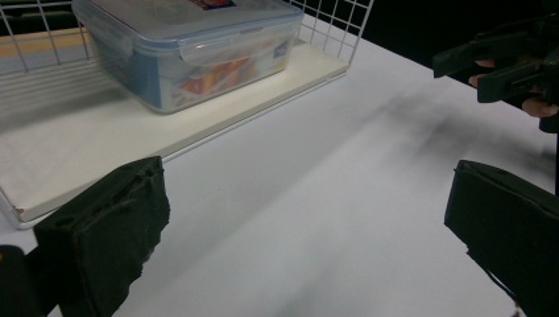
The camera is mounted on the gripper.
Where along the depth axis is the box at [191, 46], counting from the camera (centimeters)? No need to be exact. It's 22 centimeters away.
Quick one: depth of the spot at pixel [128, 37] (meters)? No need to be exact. Looks like 0.21 meters.
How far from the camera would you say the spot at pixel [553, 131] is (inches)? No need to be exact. Depth: 12 inches.
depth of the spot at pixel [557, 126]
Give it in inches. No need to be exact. The spot at pixel [557, 126] sits about 11 inches away.
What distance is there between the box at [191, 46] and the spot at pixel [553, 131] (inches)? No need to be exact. Estimated: 14 inches.
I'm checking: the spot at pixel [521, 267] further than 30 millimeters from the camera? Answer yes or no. Yes.
